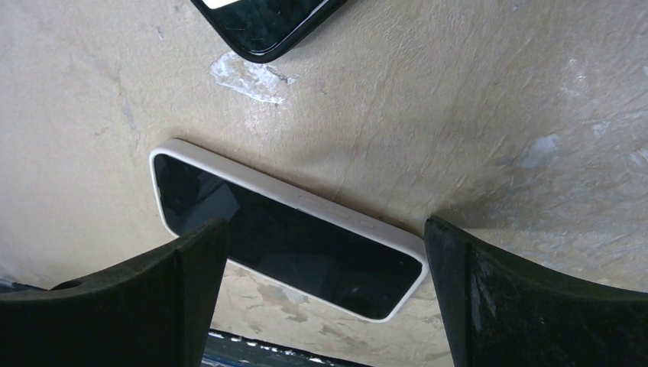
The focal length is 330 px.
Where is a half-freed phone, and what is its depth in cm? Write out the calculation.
Position in the image: (349, 260)
Opposite edges: (153, 181), (415, 288)
Size in the image = sqrt((415 - 153)^2 + (288 - 181)^2) = 283 px
Real size ≈ 15.1 cm
Depth = focal length * real size / size in the image = 330 * 15.1 / 283 = 17.6 cm
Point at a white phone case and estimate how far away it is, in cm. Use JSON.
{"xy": [253, 180], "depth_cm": 16.1}
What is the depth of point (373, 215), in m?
0.161
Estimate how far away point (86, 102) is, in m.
0.175
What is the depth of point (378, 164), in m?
0.141
